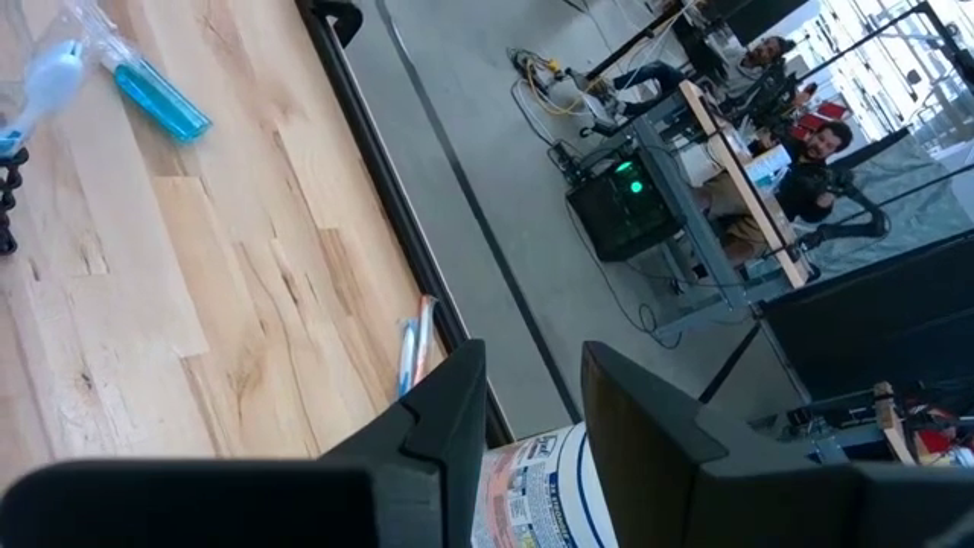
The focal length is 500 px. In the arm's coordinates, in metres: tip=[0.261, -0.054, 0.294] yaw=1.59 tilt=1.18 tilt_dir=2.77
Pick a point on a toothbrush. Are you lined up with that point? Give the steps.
Toothbrush: at (55, 70)
Where the gripper would land if lowered straight down: (147, 546)
Error right in the image ≈ -0.129 m
Error up in the image ≈ 0.127 m
Image right, in the arm's axes = (cos(yaw), sin(yaw)) = (cos(1.59), sin(1.59)) = (-0.019, 1.000)
Image up, in the arm's axes = (-sin(yaw), cos(yaw)) = (-1.000, -0.019)
Move = error right × image right + error up × image up = -0.129 × (-0.019, 1.000) + 0.127 × (-1.000, -0.019) = (-0.125, -0.131) m
New position = tip + move = (0.261, -0.054) + (-0.125, -0.131) = (0.136, -0.185) m
Length of the move = √((-0.125)² + (-0.131)²) = 0.181 m
Lined up (within 0.02 m)? 0.181 ≥ 0.02, so no
